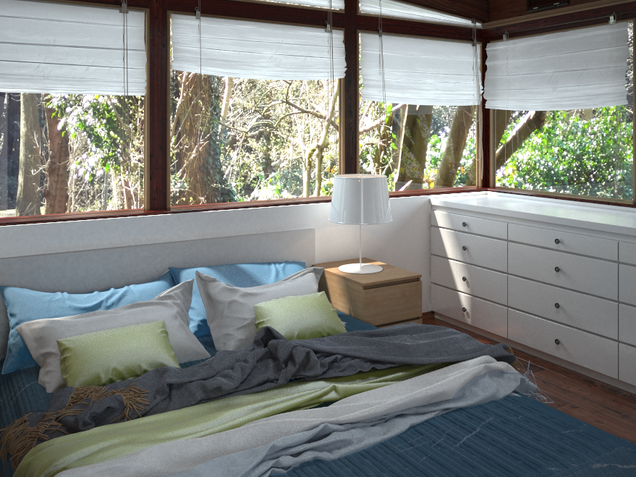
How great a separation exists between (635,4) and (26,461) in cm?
395

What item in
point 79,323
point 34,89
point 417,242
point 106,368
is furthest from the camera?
point 417,242

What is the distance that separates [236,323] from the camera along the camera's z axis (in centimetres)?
329

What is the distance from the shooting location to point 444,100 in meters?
4.76

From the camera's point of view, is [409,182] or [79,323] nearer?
[79,323]

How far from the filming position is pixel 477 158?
5056 millimetres

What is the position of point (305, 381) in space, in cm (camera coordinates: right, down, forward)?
(-5, 58, 274)

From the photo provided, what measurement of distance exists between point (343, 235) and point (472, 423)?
2.02m

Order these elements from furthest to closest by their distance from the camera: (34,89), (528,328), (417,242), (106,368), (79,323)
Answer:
(417,242) → (528,328) → (34,89) → (79,323) → (106,368)

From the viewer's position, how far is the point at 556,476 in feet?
7.04

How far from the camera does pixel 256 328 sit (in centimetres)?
329

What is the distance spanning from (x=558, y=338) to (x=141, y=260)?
8.02 ft

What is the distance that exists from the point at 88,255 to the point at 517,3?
11.8 ft

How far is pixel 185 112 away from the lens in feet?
12.4

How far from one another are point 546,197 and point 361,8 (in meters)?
1.90

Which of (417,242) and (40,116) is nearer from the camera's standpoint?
(40,116)

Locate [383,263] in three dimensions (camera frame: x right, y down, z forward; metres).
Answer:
(0.43, 0.16, 4.23)

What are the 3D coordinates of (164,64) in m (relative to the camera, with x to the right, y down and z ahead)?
(-0.92, -1.03, 3.67)

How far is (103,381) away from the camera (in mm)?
2772

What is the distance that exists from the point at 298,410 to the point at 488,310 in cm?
220

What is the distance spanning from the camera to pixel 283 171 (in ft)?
13.8

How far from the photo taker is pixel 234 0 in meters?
3.81

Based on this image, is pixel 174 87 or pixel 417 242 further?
pixel 417 242
